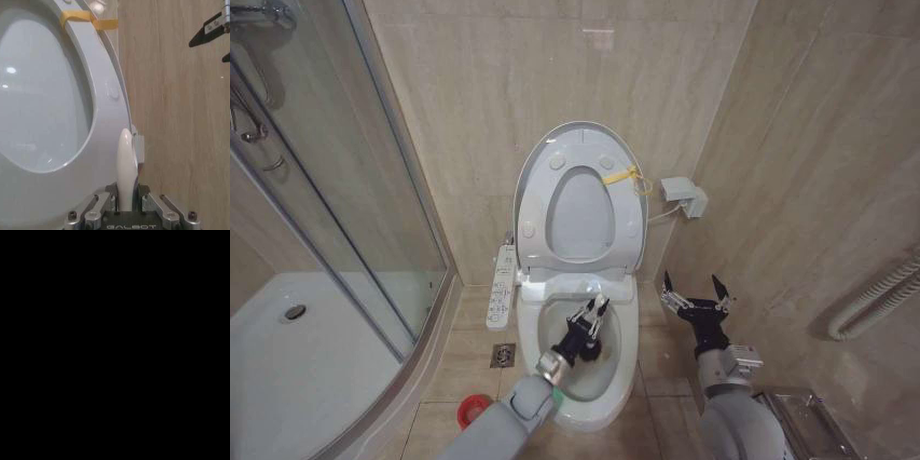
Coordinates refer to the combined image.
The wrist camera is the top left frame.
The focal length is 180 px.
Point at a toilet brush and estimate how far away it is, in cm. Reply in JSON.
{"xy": [125, 165], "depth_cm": 17.7}
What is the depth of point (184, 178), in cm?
64.9
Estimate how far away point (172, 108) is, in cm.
70.2
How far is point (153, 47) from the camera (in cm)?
79.0
